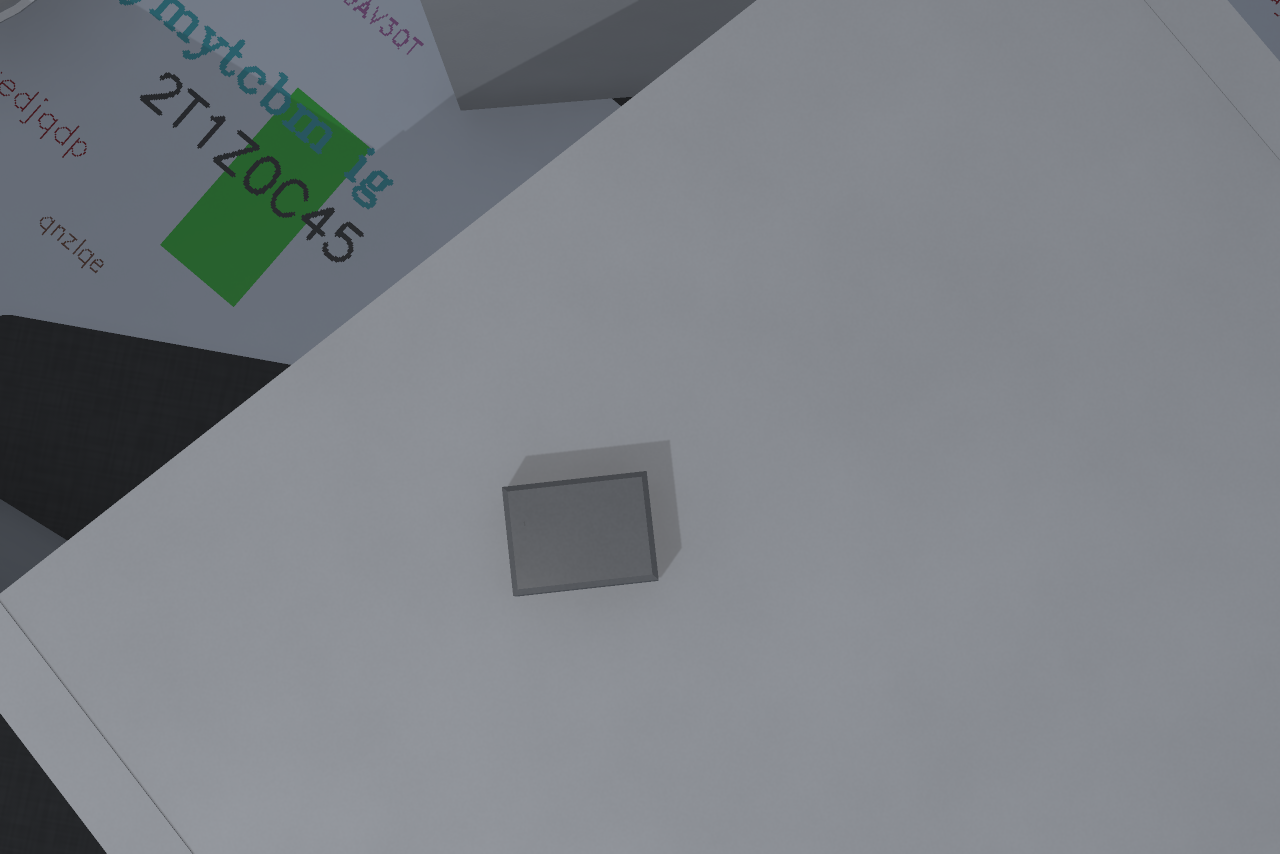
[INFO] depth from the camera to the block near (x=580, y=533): 49 cm.
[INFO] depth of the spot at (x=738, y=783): 50 cm.
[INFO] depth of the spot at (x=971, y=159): 51 cm.
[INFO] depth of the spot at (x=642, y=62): 73 cm.
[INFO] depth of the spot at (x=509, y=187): 78 cm.
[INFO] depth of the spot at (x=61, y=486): 77 cm.
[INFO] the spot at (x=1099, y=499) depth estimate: 50 cm.
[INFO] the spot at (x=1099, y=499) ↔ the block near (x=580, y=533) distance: 12 cm.
